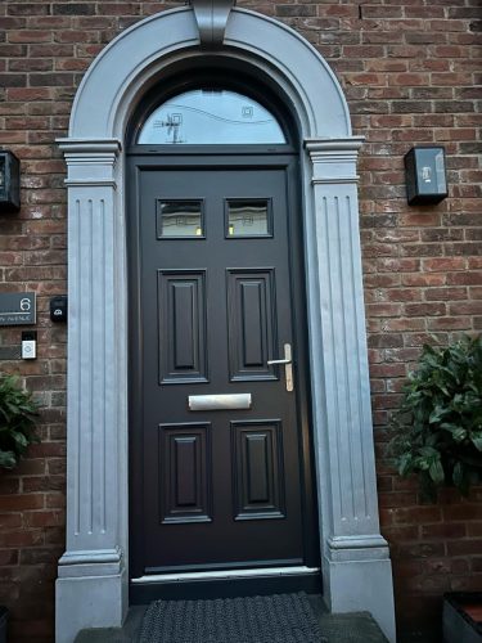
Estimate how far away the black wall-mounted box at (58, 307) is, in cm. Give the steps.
Edges: (58, 295), (58, 322)
Real span ≈ 14.9 cm
Span in pixels = 322 − 295 = 27 px
Focal length ≈ 530 px
Depth = focal length × real span / span in pixels = 530 × 14.9 / 27 = 292.5 cm
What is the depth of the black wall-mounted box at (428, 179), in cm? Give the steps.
Edges: (425, 145), (425, 204)
Real span ≈ 33.9 cm
Span in pixels = 204 − 145 = 59 px
Depth = focal length × real span / span in pixels = 530 × 33.9 / 59 = 304.5 cm
